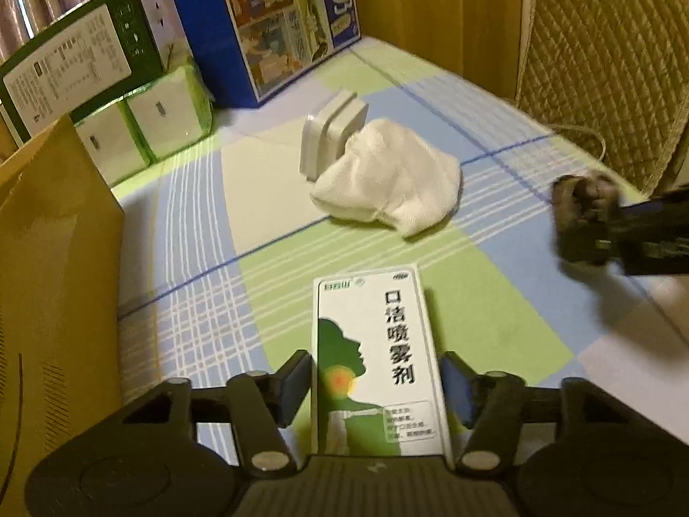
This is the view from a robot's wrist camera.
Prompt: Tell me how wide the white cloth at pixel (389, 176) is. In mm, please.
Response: Just about 77 mm.

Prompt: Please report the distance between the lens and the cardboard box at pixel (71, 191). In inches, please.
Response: Estimated at 7.8 in.

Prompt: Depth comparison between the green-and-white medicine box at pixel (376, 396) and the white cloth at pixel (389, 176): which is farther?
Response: I'd go with the white cloth.

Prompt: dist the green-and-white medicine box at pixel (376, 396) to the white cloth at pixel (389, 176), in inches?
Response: 5.5 in

